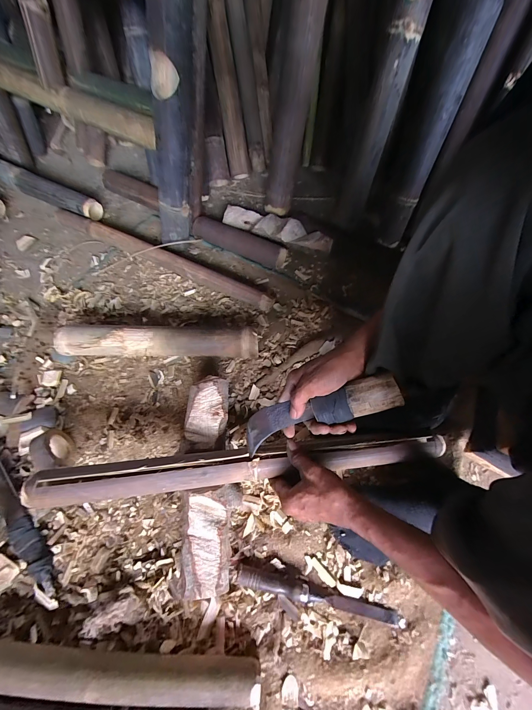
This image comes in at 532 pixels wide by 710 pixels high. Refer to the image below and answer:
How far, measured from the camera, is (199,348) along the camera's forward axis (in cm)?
55.7

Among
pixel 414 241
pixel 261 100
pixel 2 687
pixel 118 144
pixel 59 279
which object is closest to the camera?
pixel 414 241

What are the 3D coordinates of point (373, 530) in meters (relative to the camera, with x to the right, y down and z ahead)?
(0.128, 0.208, 0.329)

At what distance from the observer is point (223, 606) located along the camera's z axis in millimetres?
417

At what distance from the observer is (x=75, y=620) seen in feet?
1.366

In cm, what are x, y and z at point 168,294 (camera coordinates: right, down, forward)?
(-23.7, -14.7, 67.5)

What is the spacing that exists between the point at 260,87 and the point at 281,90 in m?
0.116

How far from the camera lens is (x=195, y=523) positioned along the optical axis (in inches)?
16.55

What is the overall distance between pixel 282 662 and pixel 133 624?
22.1cm

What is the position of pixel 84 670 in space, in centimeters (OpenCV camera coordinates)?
(-23.5, 40.6, 35.7)

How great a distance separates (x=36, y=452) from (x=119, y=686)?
33.5 centimetres

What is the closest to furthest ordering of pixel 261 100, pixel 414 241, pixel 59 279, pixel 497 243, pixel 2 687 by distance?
1. pixel 497 243
2. pixel 414 241
3. pixel 2 687
4. pixel 59 279
5. pixel 261 100

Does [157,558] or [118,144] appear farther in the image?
[118,144]

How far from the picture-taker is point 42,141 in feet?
2.844

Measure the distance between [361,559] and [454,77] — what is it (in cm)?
84.1

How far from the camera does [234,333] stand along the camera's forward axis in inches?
21.97

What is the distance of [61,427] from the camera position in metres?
0.538

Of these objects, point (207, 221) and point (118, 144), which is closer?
point (207, 221)

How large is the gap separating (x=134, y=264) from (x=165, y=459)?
513mm

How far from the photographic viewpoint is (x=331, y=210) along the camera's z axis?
735mm

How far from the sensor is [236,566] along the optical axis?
440 mm

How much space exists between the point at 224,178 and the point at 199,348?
22.09 inches

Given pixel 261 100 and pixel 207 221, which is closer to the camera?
pixel 207 221
